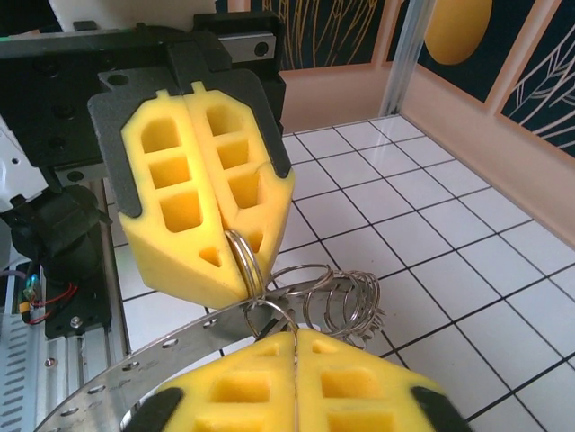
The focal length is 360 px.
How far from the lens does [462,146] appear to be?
2.621ft

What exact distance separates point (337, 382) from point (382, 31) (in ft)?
2.919

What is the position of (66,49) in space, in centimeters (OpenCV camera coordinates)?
(-6.5, -5.0, 10.4)

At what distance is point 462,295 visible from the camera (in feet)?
1.685

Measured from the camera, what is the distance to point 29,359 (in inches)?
15.80

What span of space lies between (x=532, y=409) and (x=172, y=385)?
0.495m

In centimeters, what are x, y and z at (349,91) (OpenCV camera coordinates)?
(15.3, -31.6, 87.4)

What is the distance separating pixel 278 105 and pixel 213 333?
102 mm

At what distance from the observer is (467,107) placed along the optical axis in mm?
763

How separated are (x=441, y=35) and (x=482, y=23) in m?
0.099

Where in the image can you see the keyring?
[355,306]

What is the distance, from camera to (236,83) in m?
0.115

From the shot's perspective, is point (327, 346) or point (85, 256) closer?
point (327, 346)

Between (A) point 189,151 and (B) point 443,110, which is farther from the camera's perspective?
(B) point 443,110

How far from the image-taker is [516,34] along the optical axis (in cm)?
63.8

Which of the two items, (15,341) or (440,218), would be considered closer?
(15,341)

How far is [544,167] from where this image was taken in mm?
647

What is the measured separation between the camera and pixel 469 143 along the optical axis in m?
0.782
